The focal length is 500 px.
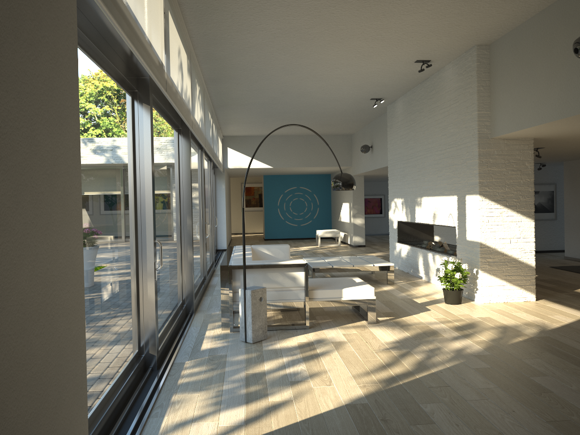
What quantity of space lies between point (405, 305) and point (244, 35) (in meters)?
3.58

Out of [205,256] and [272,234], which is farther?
[272,234]

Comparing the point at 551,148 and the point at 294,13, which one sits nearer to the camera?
the point at 294,13

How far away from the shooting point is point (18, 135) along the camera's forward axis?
4.47 ft

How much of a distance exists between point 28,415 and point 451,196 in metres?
6.10

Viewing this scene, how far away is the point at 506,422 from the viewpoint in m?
2.77

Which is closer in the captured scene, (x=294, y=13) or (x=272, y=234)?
(x=294, y=13)

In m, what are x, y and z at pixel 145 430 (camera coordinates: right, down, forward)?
(-0.80, 1.21, 2.76)

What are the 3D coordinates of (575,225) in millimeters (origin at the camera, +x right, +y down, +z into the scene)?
(5538, 274, 9734)

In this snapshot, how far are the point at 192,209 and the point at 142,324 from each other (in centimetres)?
258

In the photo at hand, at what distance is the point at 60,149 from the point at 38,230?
12.7 inches

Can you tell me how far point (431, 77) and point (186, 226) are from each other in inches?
165

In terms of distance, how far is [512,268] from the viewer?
5980mm

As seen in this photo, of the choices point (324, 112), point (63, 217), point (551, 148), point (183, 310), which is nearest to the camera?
point (63, 217)

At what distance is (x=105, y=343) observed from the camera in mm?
2935

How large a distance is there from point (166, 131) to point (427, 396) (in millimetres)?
3293

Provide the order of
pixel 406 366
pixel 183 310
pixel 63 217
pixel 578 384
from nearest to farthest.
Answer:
pixel 63 217
pixel 578 384
pixel 406 366
pixel 183 310

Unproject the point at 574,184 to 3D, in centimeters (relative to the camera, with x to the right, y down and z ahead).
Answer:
(552, -52, 974)

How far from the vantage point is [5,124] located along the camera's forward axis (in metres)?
1.29

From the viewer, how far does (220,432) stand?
2.72 metres

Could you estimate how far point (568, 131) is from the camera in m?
5.49

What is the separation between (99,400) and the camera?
2787 millimetres

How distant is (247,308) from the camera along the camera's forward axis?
445cm
